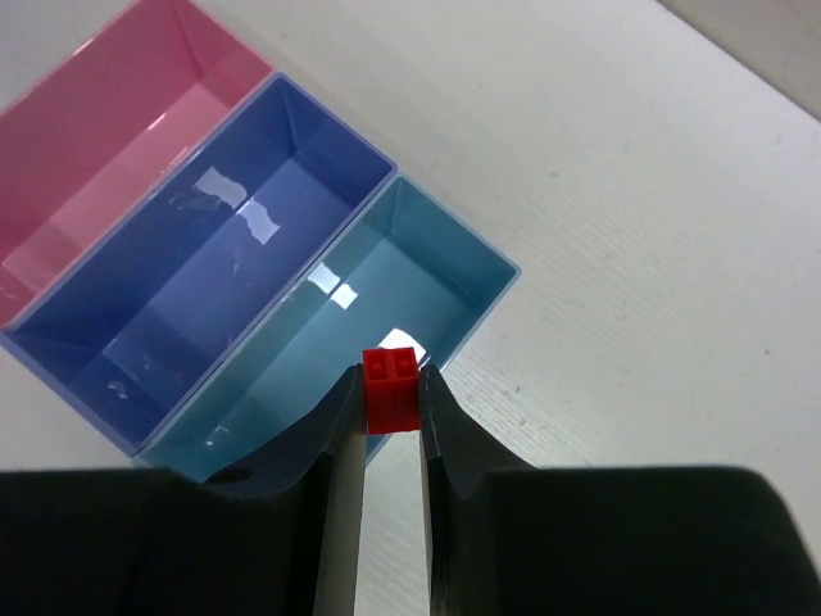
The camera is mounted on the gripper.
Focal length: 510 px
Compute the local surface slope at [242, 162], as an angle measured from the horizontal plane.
roughly 89 degrees
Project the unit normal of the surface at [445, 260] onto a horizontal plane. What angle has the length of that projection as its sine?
roughly 87 degrees
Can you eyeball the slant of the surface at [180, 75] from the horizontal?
roughly 89 degrees
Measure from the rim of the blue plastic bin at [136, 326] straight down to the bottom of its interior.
roughly 6.9cm
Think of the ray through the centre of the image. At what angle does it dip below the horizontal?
roughly 77 degrees
